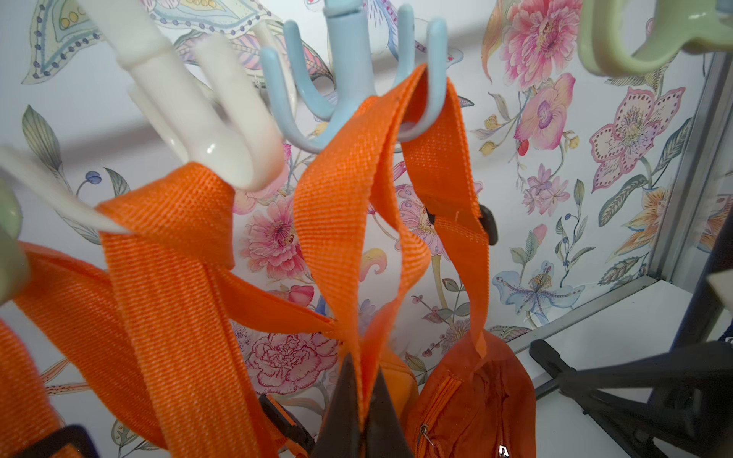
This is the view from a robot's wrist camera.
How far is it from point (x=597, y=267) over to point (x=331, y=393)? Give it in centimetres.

Somewhere around 58 centimeters.

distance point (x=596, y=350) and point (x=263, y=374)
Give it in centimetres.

The distance is about 56 centimeters.

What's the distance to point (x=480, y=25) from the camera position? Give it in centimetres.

30 centimeters.

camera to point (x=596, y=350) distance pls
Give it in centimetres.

I'd estimate 44 centimeters.

